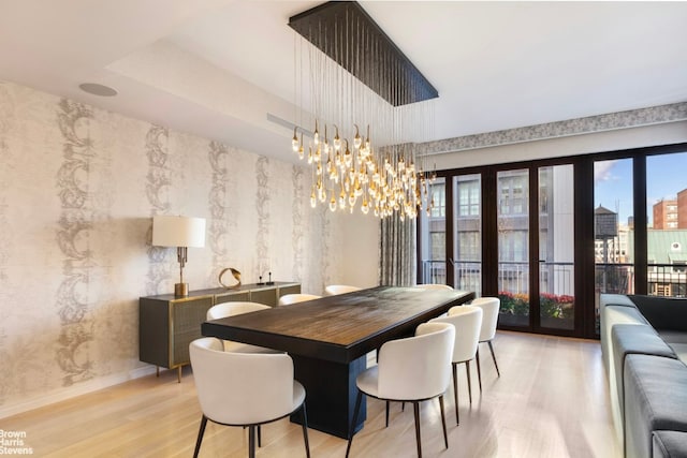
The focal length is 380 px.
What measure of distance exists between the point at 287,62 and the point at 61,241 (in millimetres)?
2385

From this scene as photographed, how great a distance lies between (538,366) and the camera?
3797 millimetres

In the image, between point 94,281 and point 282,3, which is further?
point 94,281

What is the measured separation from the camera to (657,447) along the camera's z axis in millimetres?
1012

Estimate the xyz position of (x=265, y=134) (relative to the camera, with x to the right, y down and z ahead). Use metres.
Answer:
(-0.85, -1.03, 4.16)

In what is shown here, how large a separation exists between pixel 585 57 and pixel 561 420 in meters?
2.90

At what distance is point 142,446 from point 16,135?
7.90ft

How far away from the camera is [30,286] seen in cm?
290

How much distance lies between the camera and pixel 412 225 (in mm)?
5941

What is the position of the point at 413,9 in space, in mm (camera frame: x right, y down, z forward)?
(470, -1470, 2549)

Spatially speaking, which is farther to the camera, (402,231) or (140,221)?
(402,231)

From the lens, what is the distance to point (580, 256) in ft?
16.5

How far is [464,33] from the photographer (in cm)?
286

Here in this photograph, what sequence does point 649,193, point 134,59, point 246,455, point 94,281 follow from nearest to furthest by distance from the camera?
point 246,455 < point 134,59 < point 94,281 < point 649,193

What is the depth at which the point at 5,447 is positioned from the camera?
2328 mm

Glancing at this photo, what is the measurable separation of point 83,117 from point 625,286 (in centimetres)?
619

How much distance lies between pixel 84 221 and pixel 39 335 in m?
0.94

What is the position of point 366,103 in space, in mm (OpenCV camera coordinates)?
(256, -1395, 4238)

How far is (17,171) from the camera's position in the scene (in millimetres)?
2842

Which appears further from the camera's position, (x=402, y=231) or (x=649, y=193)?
(x=402, y=231)

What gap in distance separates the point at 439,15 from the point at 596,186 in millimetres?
3646

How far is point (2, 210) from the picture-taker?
2770mm

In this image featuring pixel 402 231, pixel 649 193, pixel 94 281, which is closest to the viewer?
pixel 94 281
